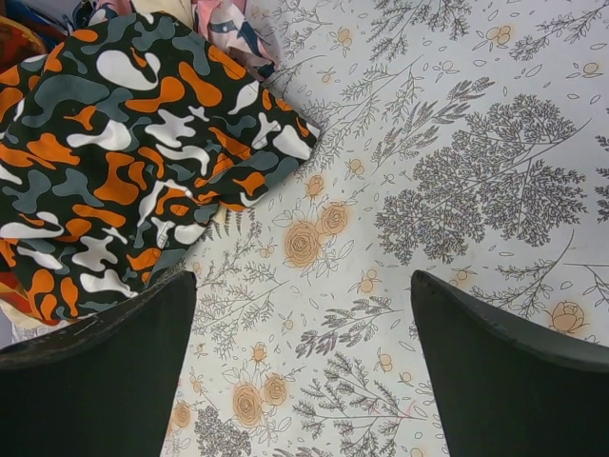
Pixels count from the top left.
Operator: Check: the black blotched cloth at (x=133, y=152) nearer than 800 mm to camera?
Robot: Yes.
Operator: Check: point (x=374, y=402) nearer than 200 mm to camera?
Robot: No.
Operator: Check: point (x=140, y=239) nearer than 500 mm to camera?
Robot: Yes.
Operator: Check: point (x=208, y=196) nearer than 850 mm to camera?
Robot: Yes.
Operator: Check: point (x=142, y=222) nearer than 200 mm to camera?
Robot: No.
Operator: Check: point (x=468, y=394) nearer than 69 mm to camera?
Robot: No.
